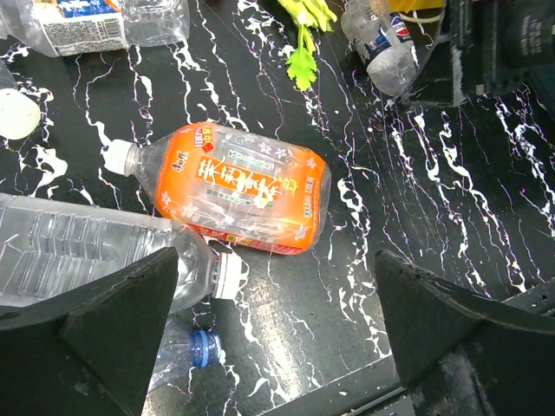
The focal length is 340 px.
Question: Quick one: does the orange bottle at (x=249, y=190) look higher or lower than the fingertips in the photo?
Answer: higher

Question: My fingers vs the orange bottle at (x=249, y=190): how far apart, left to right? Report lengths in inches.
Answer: left 1.0 inches

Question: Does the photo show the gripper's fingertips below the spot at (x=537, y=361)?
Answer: no

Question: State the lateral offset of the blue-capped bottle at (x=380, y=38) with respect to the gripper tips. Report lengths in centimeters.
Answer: right 12.2 centimeters

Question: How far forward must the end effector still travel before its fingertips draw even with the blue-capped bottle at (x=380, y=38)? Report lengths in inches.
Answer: about 13.4 inches

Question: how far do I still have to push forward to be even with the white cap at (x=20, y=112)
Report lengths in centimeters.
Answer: about 16.9 centimeters

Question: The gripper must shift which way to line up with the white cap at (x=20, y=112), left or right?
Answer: left

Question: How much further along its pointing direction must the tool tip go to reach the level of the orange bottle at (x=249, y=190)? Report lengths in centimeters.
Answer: about 12.1 centimeters

